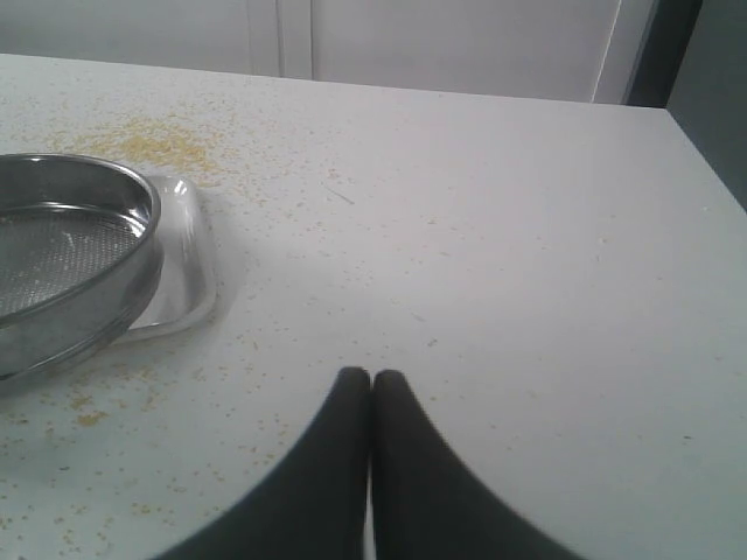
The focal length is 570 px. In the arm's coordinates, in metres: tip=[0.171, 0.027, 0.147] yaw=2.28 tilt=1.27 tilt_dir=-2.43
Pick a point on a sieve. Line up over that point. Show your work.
Sieve: pixel (130, 210)
Spot straight below the gripper: below the picture
Error right in the picture: about -0.168 m
Error up in the picture: about 0.267 m
Picture right, in the arm's axes = (cos(yaw), sin(yaw)) = (cos(2.28), sin(2.28)) = (-0.651, 0.759)
Picture up, in the arm's axes = (-sin(yaw), cos(yaw)) = (-0.759, -0.651)
Move = error right * picture right + error up * picture up = -0.168 * (-0.651, 0.759) + 0.267 * (-0.759, -0.651) = (-0.093, -0.301) m
Target = tip + move = (0.171, 0.027) + (-0.093, -0.301) = (0.078, -0.274) m
Length of the move = sqrt((-0.093)^2 + (-0.301)^2) = 0.315 m
Lined up before the move (within 0.02 m)? 0.315 >= 0.02, so no
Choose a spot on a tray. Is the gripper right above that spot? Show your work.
Tray: pixel (189, 260)
Spot straight below the gripper: below the picture
Error right in the picture: about -0.127 m
Error up in the picture: about 0.246 m
Picture right, in the arm's axes = (cos(yaw), sin(yaw)) = (cos(2.28), sin(2.28)) = (-0.651, 0.759)
Picture up, in the arm's axes = (-sin(yaw), cos(yaw)) = (-0.759, -0.651)
Move = error right * picture right + error up * picture up = -0.127 * (-0.651, 0.759) + 0.246 * (-0.759, -0.651) = (-0.104, -0.257) m
Target = tip + move = (0.171, 0.027) + (-0.104, -0.257) = (0.067, -0.230) m
Length of the move = sqrt((-0.104)^2 + (-0.257)^2) = 0.277 m
Lined up (within 0.02 m)? 0.277 >= 0.02, so no
